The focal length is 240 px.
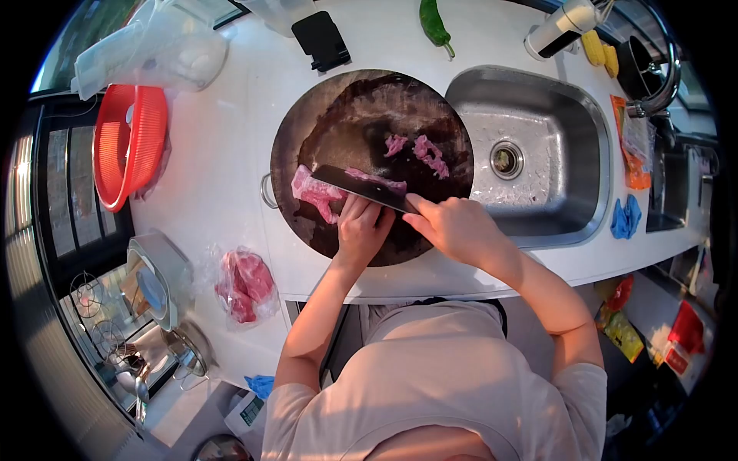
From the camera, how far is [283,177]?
1.269 feet

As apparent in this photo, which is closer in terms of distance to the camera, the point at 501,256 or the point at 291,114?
the point at 501,256

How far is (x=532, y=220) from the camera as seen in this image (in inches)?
23.24

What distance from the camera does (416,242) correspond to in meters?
0.393

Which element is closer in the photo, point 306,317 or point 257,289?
point 306,317

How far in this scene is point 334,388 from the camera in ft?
0.733

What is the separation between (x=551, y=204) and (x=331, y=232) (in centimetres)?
64.0

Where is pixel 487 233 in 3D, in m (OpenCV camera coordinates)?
(0.133, 0.004, 0.245)

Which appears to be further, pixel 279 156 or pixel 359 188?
pixel 279 156

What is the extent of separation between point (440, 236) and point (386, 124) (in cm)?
19.7

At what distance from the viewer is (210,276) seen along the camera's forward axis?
0.475m

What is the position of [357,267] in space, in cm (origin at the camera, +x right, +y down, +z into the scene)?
(-1.9, 5.8, 36.1)

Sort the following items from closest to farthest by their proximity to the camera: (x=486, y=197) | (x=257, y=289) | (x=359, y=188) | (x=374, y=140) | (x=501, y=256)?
1. (x=501, y=256)
2. (x=359, y=188)
3. (x=374, y=140)
4. (x=257, y=289)
5. (x=486, y=197)

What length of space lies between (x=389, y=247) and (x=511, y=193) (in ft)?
1.421

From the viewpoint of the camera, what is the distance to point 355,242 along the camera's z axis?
1.101ft

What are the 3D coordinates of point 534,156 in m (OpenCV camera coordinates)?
(0.479, -0.212, 0.541)

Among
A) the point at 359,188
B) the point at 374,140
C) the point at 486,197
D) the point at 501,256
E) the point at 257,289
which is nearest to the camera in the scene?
the point at 501,256

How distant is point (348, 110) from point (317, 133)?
0.208 feet

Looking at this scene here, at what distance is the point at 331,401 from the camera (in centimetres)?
20.6

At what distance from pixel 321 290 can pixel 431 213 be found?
8.50 inches

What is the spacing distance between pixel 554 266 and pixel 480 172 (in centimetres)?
31.9

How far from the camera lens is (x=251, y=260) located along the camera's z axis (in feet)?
1.493

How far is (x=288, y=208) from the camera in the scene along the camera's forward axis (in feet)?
1.317
